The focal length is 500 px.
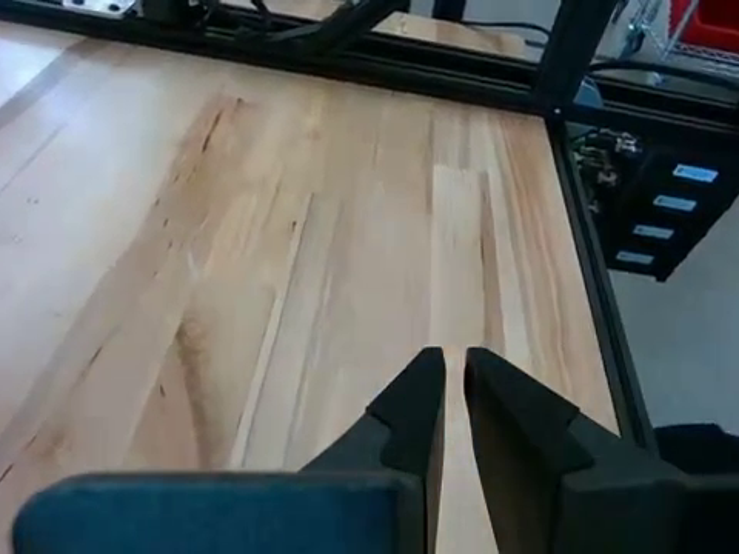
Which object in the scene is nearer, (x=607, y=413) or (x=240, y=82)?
(x=607, y=413)

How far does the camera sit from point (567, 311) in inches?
12.61

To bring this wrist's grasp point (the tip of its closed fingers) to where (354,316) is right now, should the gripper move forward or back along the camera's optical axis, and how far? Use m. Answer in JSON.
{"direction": "forward", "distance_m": 0.193}

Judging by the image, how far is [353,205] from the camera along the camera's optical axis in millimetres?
367

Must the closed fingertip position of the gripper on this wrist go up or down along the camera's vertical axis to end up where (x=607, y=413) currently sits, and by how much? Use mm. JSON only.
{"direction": "down", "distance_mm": 57}

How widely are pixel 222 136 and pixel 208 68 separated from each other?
0.108 metres

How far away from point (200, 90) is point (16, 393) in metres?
0.291

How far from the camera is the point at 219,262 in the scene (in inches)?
12.54

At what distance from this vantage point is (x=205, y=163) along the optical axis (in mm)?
379

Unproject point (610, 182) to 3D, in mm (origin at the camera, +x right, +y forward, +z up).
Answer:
(269, 535, 106)

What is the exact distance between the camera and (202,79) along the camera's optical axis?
1.490 feet

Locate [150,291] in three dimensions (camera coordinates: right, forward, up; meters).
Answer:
(-0.126, 0.298, -0.009)

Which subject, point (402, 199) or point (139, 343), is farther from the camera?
point (402, 199)

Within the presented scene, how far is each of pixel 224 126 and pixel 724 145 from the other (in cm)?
47.7

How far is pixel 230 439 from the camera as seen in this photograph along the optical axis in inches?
9.68

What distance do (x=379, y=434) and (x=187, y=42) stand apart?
1.644 ft

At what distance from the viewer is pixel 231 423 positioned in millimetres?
251

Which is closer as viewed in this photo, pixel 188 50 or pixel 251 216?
pixel 251 216

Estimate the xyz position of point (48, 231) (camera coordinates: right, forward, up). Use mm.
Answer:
(-195, 320, 28)

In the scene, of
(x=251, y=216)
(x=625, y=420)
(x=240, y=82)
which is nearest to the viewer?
(x=625, y=420)

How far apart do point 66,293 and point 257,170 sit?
0.500 feet

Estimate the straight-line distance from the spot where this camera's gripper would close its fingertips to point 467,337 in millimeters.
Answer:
196

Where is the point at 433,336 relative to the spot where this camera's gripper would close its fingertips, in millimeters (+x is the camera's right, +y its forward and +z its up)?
(20, 190, -15)

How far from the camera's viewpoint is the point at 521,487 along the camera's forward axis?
6.8cm

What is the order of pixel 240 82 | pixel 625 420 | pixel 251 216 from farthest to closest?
pixel 240 82, pixel 251 216, pixel 625 420

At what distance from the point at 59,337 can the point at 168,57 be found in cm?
30.6

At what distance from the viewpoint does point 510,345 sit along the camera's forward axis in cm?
29.8
